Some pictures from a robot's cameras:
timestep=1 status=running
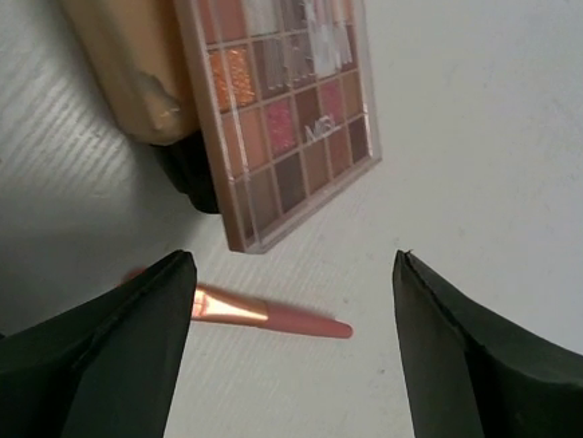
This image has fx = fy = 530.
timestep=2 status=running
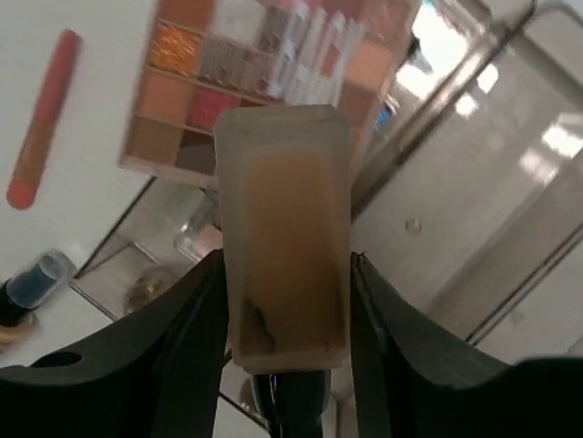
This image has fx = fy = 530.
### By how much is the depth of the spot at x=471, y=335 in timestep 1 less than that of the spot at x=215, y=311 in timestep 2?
3.0 centimeters

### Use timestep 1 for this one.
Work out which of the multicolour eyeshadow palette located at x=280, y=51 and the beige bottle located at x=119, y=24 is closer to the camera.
The beige bottle

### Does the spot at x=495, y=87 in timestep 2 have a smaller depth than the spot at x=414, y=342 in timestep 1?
No

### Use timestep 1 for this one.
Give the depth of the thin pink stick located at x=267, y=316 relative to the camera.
21.5 centimeters

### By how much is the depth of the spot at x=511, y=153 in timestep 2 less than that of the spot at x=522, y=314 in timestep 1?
8.0 centimeters

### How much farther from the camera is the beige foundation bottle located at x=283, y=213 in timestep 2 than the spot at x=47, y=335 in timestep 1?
4.2 centimeters

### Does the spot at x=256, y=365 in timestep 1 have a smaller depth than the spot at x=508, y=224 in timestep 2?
Yes

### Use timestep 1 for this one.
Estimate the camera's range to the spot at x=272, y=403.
23.7 centimeters

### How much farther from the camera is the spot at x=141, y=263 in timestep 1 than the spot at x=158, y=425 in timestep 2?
11.2 centimeters

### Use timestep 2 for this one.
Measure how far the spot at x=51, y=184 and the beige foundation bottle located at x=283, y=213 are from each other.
22.0 centimeters

